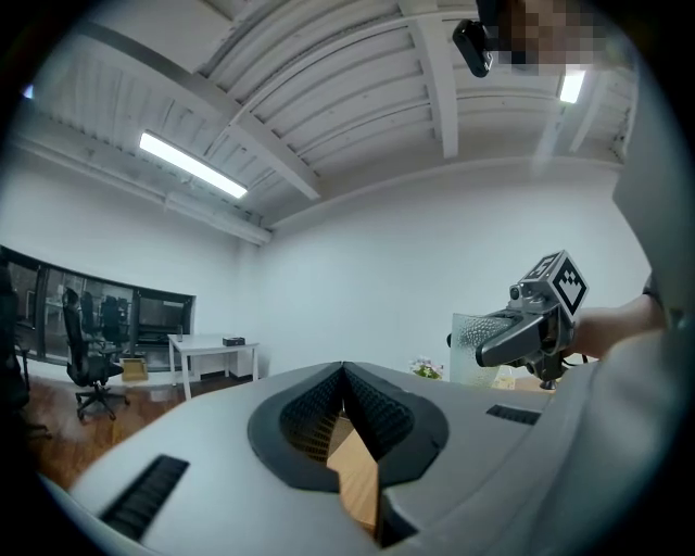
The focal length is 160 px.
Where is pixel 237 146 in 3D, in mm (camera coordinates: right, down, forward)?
(-1272, -1484, 1407)

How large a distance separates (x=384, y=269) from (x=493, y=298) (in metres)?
1.011

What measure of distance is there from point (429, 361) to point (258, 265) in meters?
2.816

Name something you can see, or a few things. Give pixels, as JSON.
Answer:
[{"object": "cup", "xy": [470, 344]}]

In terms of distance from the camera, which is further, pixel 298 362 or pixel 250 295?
pixel 250 295

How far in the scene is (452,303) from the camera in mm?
1246

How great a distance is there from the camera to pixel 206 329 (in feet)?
6.929

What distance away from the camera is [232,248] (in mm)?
2654

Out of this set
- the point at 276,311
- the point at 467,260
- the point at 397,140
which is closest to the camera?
the point at 467,260

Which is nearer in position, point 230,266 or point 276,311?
point 276,311

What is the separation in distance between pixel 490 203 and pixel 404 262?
1031 millimetres

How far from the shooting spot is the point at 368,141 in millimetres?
1510

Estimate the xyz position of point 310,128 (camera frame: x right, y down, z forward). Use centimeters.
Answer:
(-37.6, -149.3, 134.3)

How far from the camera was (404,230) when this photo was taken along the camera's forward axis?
156.2cm

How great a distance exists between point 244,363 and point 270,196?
108.58 inches

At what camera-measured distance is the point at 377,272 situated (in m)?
1.628

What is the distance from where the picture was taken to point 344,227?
191.6 centimetres

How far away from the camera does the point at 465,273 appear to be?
123.2 centimetres
